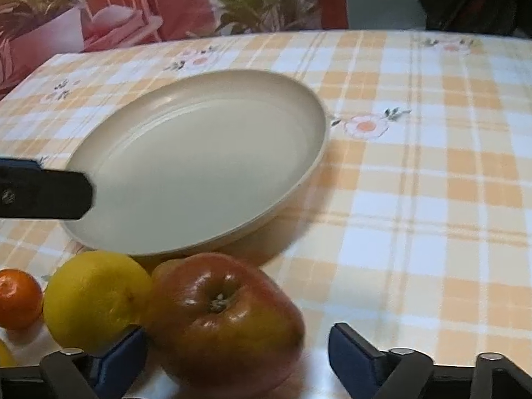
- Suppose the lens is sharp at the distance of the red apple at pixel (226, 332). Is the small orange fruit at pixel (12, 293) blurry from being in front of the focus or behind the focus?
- Behind the focus.
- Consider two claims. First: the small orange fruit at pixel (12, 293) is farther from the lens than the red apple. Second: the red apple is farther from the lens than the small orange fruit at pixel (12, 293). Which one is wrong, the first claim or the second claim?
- The second claim.
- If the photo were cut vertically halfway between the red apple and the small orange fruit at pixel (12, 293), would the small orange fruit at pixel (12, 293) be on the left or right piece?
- Left.
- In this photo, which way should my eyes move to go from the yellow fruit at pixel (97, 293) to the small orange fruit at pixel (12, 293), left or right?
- Left.
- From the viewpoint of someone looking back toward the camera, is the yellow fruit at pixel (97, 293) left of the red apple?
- No.
